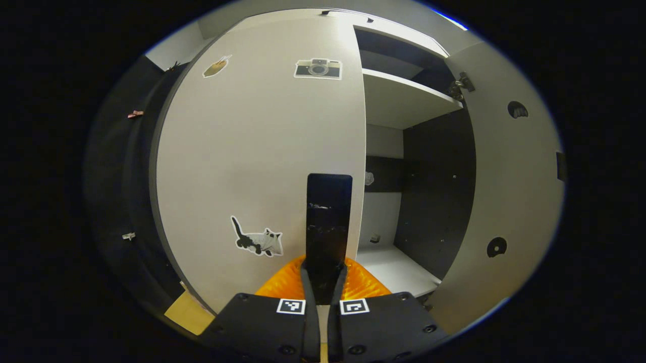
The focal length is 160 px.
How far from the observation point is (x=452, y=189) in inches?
10.11

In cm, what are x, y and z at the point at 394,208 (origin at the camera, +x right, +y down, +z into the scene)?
(22.2, 8.6, 45.8)

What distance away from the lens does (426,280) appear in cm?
26.0

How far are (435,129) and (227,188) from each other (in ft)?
1.388

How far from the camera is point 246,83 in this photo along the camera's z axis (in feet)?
0.421

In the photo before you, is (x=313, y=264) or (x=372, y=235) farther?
(x=372, y=235)

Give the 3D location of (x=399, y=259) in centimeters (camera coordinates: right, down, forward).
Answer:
(22.3, 25.0, 38.1)

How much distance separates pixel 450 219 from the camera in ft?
0.842

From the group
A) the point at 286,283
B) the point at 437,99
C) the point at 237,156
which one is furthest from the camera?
the point at 437,99

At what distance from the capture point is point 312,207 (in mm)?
105

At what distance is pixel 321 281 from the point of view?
0.108m

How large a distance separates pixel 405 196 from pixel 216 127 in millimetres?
482

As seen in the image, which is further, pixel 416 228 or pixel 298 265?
pixel 416 228

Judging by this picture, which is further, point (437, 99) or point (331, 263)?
point (437, 99)

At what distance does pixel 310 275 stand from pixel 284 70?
22.6cm

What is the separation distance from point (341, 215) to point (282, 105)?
12.4cm

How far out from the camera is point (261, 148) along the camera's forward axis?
13.5 centimetres

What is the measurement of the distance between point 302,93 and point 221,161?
10.9 centimetres

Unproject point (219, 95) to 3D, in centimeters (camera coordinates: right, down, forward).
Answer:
(-11.3, -11.1, 12.5)

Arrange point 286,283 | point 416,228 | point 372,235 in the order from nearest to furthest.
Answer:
point 286,283
point 416,228
point 372,235

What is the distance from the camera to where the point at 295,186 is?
0.141 meters

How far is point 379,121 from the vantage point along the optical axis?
1.287ft

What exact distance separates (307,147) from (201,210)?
0.133 m
